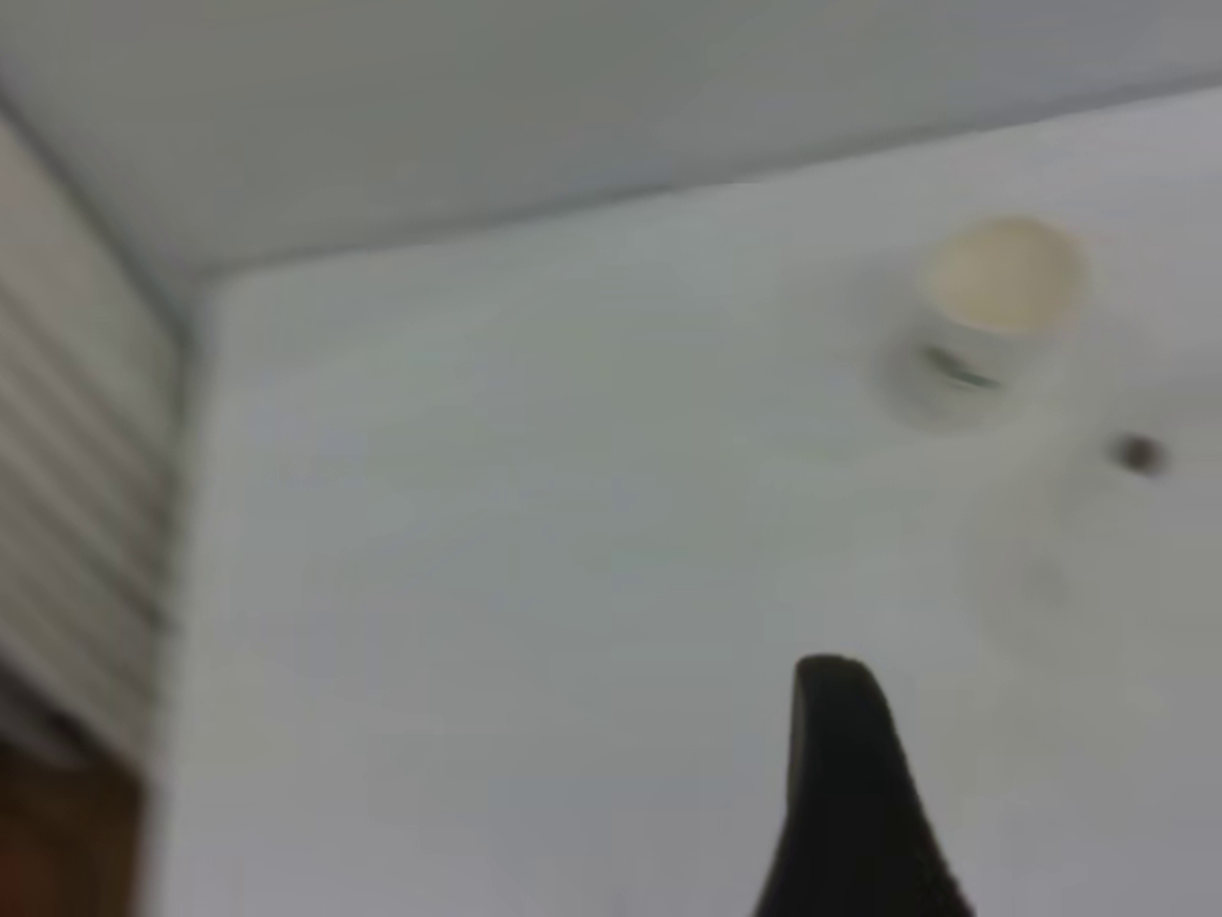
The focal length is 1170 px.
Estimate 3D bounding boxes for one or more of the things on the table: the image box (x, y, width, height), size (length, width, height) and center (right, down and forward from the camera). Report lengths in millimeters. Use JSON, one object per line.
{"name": "white cup", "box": [915, 216, 170, 206], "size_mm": [77, 72, 118], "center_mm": [218, -71, 678]}

